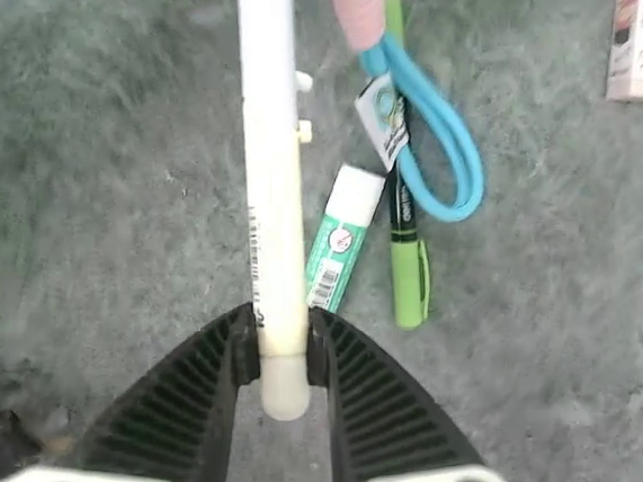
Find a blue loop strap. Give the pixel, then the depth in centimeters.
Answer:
(441, 136), 21.8 centimeters

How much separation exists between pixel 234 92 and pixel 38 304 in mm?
127

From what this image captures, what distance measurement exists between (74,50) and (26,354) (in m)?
0.134

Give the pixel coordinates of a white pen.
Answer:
(271,162)

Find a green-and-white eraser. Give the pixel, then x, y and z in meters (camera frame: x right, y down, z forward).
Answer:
[342, 240], at (0.009, 0.000, 0.212)

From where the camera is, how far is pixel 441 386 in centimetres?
24.9

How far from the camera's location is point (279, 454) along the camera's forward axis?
24.8 cm

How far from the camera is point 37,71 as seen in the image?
0.679ft

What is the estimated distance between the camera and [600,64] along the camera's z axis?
0.228 meters

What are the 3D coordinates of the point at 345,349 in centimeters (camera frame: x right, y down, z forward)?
(0.6, 2.5, 11.9)

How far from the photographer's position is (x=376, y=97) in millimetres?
199

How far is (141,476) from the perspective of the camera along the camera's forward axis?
78 millimetres

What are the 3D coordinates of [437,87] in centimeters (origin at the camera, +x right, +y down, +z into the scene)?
(5.1, -6.7, 22.2)

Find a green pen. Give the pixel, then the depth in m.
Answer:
[407,247], 0.223 m

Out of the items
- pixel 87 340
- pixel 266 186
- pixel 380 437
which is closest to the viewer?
pixel 380 437

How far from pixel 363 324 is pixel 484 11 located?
0.148m

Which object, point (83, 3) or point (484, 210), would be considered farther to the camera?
point (484, 210)

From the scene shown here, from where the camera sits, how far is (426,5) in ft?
0.706

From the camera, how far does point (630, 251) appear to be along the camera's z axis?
246mm

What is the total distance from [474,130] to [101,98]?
0.160 m

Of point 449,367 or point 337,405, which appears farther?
point 449,367
